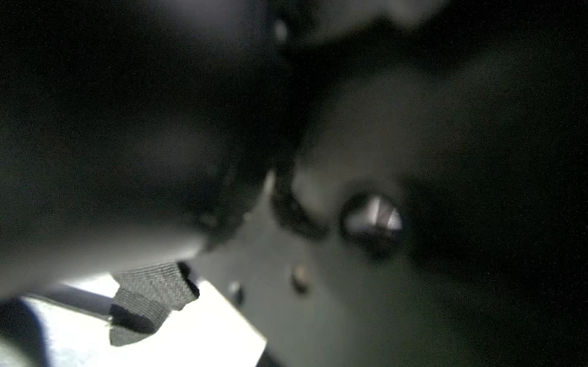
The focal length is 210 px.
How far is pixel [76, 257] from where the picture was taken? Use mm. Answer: 38
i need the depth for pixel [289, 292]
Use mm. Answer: 41
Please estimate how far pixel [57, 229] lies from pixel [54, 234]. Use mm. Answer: 1
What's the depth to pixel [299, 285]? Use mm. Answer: 40
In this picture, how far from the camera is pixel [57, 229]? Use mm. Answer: 34
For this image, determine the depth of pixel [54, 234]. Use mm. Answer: 34
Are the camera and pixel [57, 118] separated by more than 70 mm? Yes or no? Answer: no
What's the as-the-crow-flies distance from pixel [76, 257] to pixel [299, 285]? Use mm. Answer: 42
